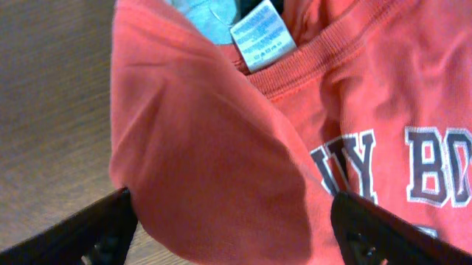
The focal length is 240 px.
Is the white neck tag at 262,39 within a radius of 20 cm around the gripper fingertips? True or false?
true
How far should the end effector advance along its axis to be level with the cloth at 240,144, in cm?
2.0 cm
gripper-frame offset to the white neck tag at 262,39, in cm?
1.8 cm to the right; 6.1 cm up; 9.4 cm forward
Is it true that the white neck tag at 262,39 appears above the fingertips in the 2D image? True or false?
true
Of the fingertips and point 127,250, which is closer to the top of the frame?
the fingertips
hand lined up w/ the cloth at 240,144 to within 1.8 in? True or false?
true
